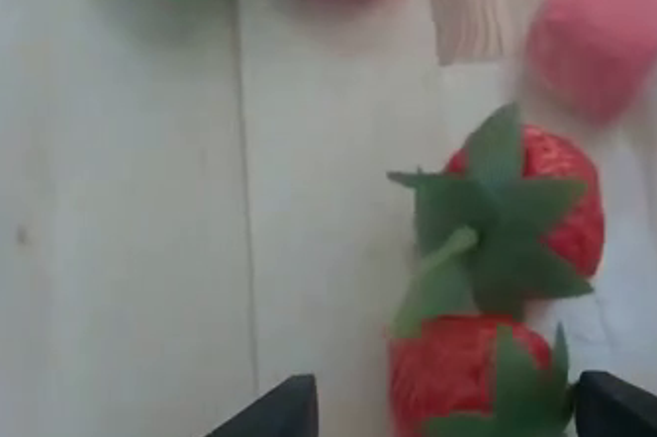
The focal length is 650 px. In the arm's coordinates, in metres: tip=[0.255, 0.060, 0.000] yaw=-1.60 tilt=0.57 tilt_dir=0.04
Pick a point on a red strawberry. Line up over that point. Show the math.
Red strawberry: at (446, 358)
Where the gripper would land: (450, 396)
Gap right in the picture: about -0.001 m
Gap up in the picture: about 0.006 m
Picture right, in the arm's axes = (cos(yaw), sin(yaw)) = (cos(-1.60), sin(-1.60)) = (-0.029, -1.000)
Picture up, in the arm's axes = (-sin(yaw), cos(yaw)) = (1.000, -0.029)
Move = gap right * picture right + gap up * picture up = -0.001 * (-0.029, -1.000) + 0.006 * (1.000, -0.029) = (0.006, 0.001) m
New position = tip + move = (0.255, 0.060) + (0.006, 0.001) = (0.261, 0.061) m
Distance to move = sqrt(0.006^2 + 0.001^2) = 0.006 m
Lined up before the move (within 0.02 m)? 0.006 < 0.02, so yes
